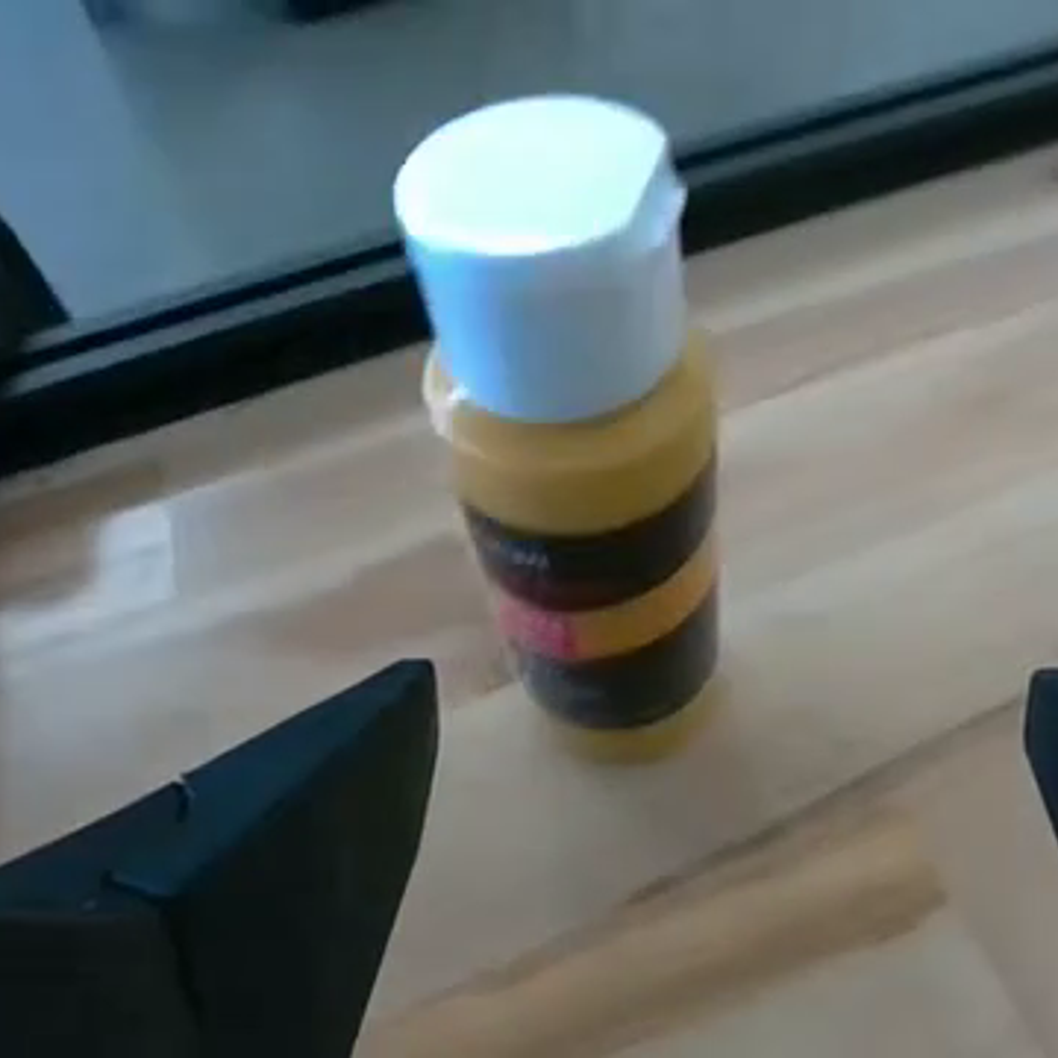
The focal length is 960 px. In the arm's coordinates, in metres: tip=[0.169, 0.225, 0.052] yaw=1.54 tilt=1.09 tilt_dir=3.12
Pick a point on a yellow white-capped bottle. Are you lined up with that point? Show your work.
Yellow white-capped bottle: at (571, 412)
Where the gripper would land, going straight down: (727, 876)
Error right in the picture: about -0.016 m
Error up in the picture: about 0.015 m
Picture right, in the arm's axes = (cos(yaw), sin(yaw)) = (cos(1.54), sin(1.54)) = (0.031, 1.000)
Picture up, in the arm's axes = (-sin(yaw), cos(yaw)) = (-1.000, 0.031)
Move = error right * picture right + error up * picture up = -0.016 * (0.031, 1.000) + 0.015 * (-1.000, 0.031) = (-0.015, -0.016) m
Target = tip + move = (0.169, 0.225) + (-0.015, -0.016) = (0.154, 0.209) m
Distance to move = sqrt((-0.015)^2 + (-0.016)^2) = 0.022 m
Lined up (within 0.02 m)? 0.022 >= 0.02, so no
